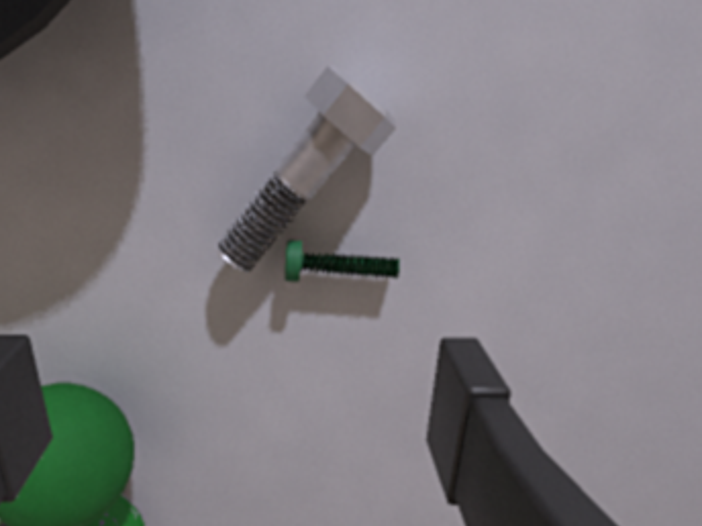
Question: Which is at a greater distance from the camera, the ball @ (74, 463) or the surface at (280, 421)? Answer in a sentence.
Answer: Given the ball @ (74, 463) and the surface at (280, 421), the farther one from the lens is the surface at (280, 421).

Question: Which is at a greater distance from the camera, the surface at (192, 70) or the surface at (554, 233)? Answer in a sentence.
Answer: Given the surface at (192, 70) and the surface at (554, 233), the farther one from the lens is the surface at (554, 233).

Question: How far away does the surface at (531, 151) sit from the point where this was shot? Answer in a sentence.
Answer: The surface at (531, 151) appears at a camera distance of 20 centimeters.

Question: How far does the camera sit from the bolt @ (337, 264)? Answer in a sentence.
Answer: The depth of the bolt @ (337, 264) is 20 centimeters.

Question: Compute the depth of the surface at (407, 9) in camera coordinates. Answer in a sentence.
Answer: From the viewpoint of this photo, the surface at (407, 9) is 18 centimeters away.

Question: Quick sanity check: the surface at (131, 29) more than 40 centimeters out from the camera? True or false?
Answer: False

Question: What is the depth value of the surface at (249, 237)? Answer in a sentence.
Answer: The surface at (249, 237) lies at roughly 18 centimeters from the camera.

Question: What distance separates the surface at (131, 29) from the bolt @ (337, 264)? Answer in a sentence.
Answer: The bolt @ (337, 264) lies at a distance from the surface at (131, 29) of about 10 centimeters.

